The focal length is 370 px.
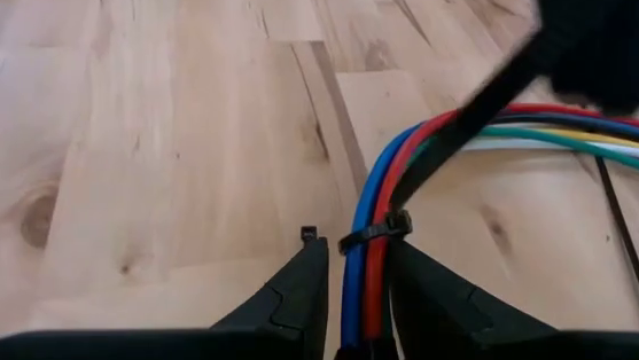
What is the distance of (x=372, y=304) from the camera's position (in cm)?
9.1

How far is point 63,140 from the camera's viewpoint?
173mm

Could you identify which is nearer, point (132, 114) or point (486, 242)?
point (486, 242)

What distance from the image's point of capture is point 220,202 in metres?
0.160

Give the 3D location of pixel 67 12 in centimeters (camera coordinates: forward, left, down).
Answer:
(23.4, 15.4, -10.3)

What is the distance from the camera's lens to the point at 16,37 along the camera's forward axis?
0.706ft

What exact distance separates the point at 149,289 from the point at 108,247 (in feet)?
0.084

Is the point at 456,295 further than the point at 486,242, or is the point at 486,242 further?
the point at 486,242

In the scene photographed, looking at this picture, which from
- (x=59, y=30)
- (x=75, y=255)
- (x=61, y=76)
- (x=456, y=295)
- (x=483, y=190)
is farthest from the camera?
(x=59, y=30)

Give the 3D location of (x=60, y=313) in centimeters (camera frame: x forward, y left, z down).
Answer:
(12.8, 8.9, 4.6)

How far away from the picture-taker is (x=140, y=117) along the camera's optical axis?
186mm

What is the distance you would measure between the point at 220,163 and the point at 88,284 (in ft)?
0.232

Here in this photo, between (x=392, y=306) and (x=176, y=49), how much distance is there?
0.194 metres

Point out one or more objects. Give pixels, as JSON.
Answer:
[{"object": "black zip tie", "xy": [376, 231]}]

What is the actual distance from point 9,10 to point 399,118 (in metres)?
0.240

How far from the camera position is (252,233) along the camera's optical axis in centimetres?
15.3

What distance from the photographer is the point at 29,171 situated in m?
0.162

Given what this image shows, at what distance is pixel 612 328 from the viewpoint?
0.141m
